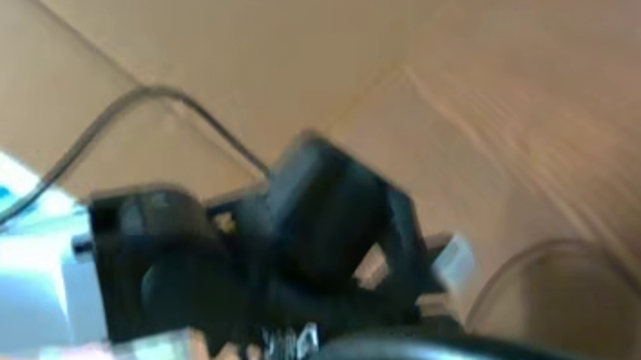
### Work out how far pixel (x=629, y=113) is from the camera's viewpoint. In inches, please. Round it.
Maybe 20 inches.

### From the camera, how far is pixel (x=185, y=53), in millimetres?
Depth: 778 millimetres.

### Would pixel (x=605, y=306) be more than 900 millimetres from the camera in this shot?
No

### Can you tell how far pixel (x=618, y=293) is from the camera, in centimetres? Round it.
Depth: 42 centimetres.

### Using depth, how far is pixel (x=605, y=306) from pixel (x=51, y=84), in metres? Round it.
Somewhere around 0.69 metres.

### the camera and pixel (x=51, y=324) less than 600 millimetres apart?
Yes

